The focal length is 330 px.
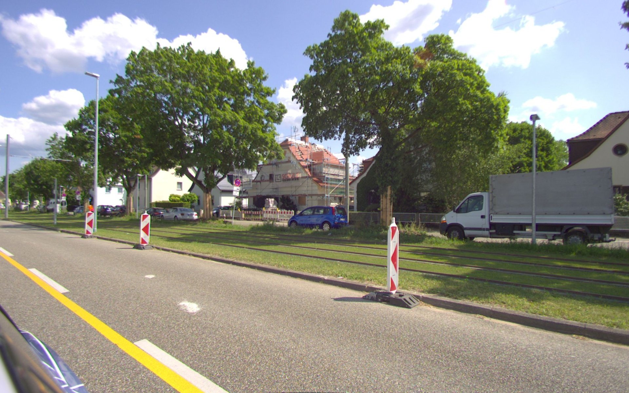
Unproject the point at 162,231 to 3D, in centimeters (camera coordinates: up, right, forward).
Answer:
(-223, -936, 2076)

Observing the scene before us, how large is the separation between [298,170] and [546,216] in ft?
96.6

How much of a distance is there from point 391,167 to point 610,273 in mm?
9842

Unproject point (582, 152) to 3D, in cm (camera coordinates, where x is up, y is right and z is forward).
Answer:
(299, 1950, 2336)

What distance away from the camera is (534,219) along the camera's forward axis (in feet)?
40.3

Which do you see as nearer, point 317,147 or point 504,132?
point 504,132

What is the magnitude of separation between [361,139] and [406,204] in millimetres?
9191

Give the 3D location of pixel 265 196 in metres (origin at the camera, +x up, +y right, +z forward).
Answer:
(-0.09, -5.89, 43.18)

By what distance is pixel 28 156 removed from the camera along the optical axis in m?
41.6

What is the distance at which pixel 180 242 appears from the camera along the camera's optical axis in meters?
13.7

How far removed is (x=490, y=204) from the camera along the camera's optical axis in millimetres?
13391

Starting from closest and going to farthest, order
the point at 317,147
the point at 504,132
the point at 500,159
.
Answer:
the point at 504,132 → the point at 500,159 → the point at 317,147

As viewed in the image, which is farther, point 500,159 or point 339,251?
point 500,159

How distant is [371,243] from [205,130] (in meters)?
19.0

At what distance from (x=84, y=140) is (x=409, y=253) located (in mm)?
36145

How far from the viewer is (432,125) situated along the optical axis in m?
15.4

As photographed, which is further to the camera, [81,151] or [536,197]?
[81,151]

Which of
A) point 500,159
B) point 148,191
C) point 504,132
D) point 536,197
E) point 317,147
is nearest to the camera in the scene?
point 536,197

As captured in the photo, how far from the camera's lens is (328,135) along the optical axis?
761 inches

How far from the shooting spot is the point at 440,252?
420 inches

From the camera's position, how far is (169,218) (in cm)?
3144

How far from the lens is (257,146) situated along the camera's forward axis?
26028 millimetres

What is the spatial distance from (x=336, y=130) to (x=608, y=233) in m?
13.1
